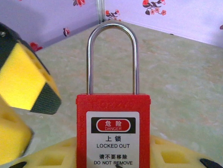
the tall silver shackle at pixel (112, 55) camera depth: 52.7 cm
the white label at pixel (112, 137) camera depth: 7.3 cm
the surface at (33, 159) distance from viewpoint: 6.3 cm
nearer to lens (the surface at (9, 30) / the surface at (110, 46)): the surface at (9, 30)
